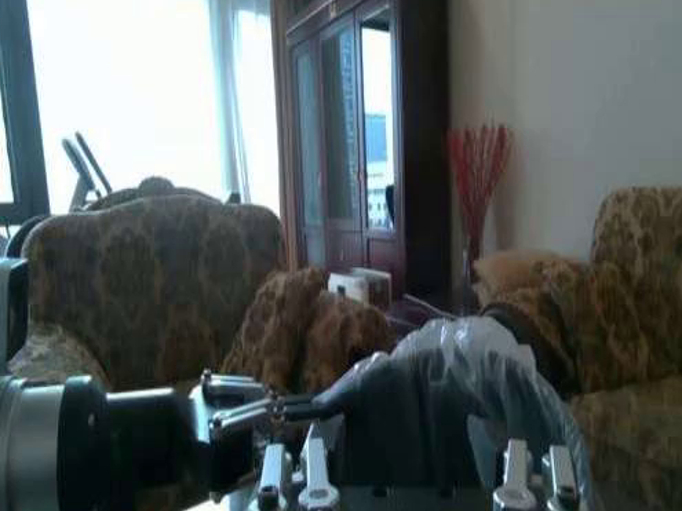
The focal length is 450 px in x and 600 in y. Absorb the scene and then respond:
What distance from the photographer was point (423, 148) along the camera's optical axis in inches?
110.84

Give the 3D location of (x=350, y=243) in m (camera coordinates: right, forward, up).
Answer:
(0.077, 3.336, 0.066)

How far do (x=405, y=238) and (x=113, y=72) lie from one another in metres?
2.485

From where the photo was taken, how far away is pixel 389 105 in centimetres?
285.3

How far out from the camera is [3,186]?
3221 millimetres

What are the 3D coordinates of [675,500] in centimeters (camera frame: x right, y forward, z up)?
(83.6, 101.9, -45.8)

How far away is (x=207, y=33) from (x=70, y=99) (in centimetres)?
107.0

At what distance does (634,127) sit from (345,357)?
1.555m

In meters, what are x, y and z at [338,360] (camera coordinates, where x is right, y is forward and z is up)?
(-0.007, 1.489, -0.262)

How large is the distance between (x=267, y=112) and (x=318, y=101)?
0.634 metres

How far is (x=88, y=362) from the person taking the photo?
1.320m

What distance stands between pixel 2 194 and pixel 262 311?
2.522 metres

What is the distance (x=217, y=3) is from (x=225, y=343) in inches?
107.37

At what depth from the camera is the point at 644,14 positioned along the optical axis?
1895mm

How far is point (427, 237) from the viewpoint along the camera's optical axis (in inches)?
112.93

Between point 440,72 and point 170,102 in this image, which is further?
point 170,102

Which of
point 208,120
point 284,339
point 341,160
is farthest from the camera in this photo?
point 208,120

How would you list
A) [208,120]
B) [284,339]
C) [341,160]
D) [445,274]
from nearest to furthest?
1. [284,339]
2. [445,274]
3. [341,160]
4. [208,120]

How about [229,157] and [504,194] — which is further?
[229,157]

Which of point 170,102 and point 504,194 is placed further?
point 170,102

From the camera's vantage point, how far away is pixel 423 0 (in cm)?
276.6

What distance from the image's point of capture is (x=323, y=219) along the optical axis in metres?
3.747

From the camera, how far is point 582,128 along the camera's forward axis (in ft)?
7.082
